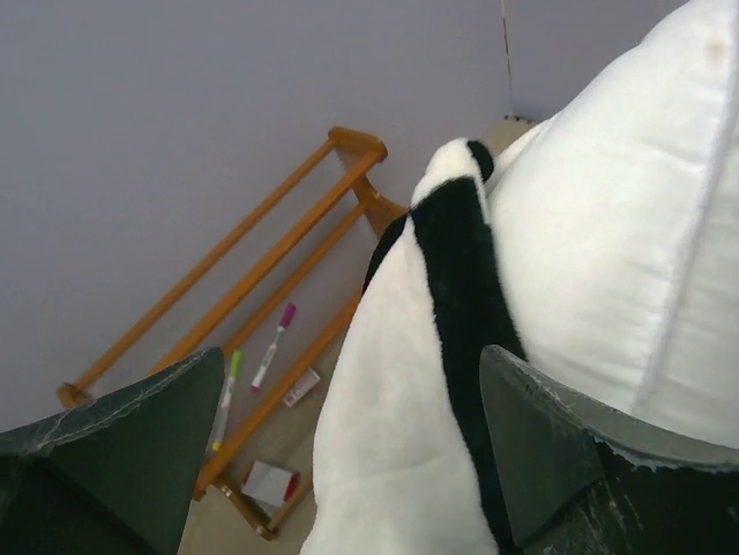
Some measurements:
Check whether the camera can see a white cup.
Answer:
nope
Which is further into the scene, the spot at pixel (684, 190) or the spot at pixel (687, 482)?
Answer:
spot at pixel (684, 190)
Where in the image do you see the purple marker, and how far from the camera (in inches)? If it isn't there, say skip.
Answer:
(274, 345), 25.2 in
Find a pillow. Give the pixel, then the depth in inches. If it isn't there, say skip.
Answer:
(624, 208), 6.7 in
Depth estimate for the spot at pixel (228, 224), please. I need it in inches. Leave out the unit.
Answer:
24.7
